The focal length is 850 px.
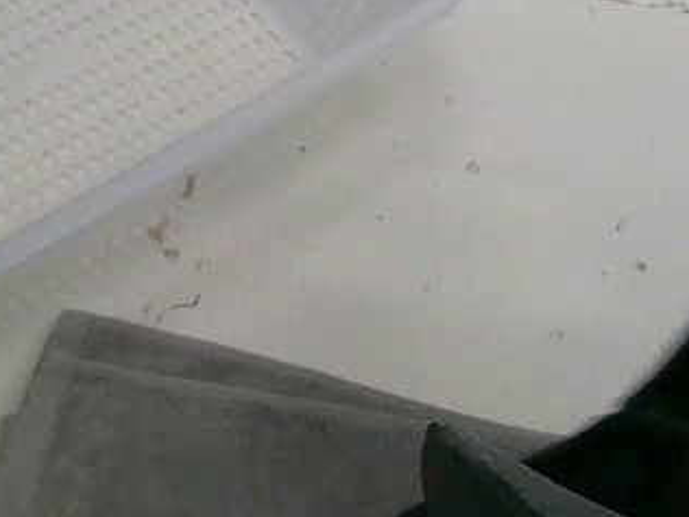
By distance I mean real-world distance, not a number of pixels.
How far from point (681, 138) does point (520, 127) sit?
10.4cm

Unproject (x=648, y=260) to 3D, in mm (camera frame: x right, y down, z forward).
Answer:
(169, 2, 502)

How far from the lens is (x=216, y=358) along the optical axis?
0.412m

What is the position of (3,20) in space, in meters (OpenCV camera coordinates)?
(-0.190, -0.133, 0.458)

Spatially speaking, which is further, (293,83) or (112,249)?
(112,249)

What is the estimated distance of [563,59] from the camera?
21.71 inches

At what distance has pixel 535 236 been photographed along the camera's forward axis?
0.490 meters

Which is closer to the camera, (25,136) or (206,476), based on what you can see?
(206,476)

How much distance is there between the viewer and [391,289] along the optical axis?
45.4cm

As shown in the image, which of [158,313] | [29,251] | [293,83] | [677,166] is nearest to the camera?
[29,251]

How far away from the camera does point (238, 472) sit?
38.5 centimetres

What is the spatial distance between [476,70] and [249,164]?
15.9 centimetres

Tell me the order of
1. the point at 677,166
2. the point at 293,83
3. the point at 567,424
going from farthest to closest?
the point at 677,166 → the point at 567,424 → the point at 293,83

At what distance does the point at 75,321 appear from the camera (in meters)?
0.400

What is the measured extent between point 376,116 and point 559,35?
14.3 cm

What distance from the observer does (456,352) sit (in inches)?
17.61

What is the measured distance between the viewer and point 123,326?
0.406 m

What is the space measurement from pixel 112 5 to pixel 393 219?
20.2 cm

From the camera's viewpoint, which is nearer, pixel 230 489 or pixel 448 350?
pixel 230 489

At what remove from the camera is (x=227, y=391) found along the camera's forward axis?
0.404 meters

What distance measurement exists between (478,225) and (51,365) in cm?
24.2

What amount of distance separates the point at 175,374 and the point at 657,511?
25.9cm

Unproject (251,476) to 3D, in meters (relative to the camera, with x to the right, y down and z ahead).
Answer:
(-0.043, 0.101, 0.386)
